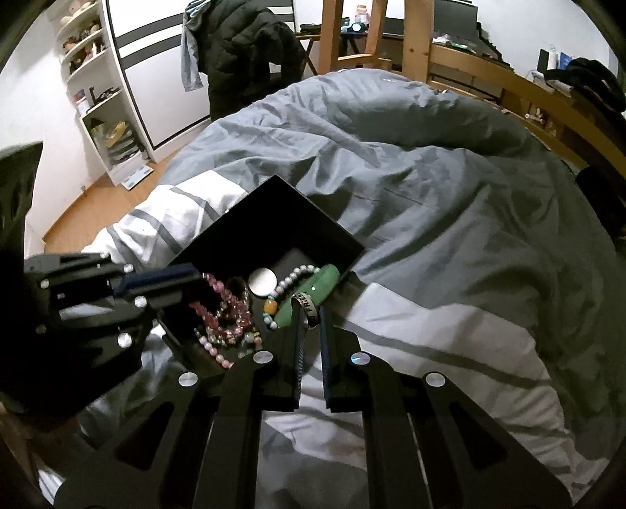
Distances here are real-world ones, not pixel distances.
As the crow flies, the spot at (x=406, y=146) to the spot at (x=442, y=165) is 4 inches.
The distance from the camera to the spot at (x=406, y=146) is 14 inches.
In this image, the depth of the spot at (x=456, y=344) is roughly 7 inches.
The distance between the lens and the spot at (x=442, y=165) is 12 inches.
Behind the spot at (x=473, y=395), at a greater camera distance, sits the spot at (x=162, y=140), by 55 inches.
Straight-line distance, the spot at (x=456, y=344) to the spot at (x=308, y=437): 6 inches.
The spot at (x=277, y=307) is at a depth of 10 inches.
